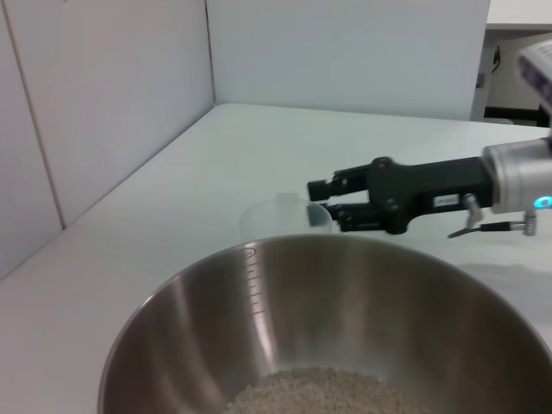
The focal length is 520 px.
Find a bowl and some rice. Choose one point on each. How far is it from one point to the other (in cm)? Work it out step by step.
Bowl: pixel (380, 310), depth ~ 36.0 cm
Rice: pixel (304, 390), depth ~ 35.2 cm
Difference across the image ~ 7.4 cm
Depth difference = 36.0 - 35.2 = 0.8 cm
Total distance = sqrt(difference across the image**2 + depth difference**2) = sqrt(7.4**2 + 0.8**2) = 7.4 cm
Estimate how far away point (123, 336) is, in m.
0.282
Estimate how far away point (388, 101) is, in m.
0.776
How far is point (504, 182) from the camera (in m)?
0.391
